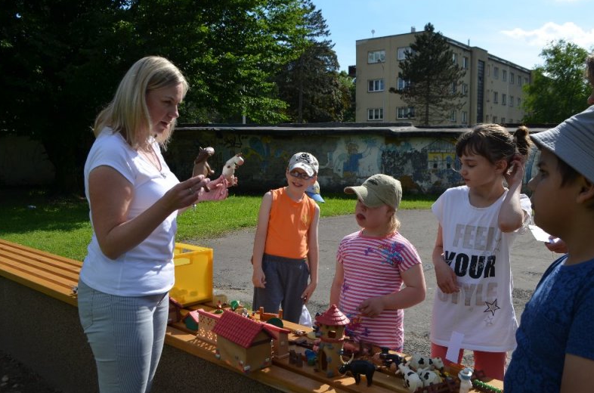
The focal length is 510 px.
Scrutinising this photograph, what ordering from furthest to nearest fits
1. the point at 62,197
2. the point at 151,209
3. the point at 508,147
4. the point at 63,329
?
the point at 62,197 > the point at 63,329 > the point at 508,147 > the point at 151,209

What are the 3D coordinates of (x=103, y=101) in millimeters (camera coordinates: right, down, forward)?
(-5840, -2857, 15426)

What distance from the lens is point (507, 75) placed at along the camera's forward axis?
63705 millimetres

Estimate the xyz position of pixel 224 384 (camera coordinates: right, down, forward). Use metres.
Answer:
(-0.36, 0.95, 2.58)

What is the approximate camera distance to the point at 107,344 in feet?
6.77

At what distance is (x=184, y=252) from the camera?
139 inches

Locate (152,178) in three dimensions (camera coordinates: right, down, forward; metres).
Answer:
(-0.62, -0.08, 2.19)

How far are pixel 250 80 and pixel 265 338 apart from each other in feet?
55.2

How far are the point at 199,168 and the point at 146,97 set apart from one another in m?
0.63

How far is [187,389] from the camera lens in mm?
2863

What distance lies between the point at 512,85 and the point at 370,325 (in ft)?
229

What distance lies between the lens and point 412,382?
6.55 ft

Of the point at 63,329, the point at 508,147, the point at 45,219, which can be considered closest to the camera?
the point at 508,147

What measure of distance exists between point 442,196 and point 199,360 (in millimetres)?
1645

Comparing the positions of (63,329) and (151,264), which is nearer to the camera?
(151,264)

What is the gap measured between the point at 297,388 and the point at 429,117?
50306 millimetres

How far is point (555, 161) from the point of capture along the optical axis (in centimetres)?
124

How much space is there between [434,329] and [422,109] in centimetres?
4910

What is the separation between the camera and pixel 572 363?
3.63 feet

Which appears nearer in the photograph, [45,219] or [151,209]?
[151,209]

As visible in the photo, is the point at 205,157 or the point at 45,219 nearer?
the point at 205,157

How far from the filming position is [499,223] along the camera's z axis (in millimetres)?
2587

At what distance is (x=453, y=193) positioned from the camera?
2915 millimetres
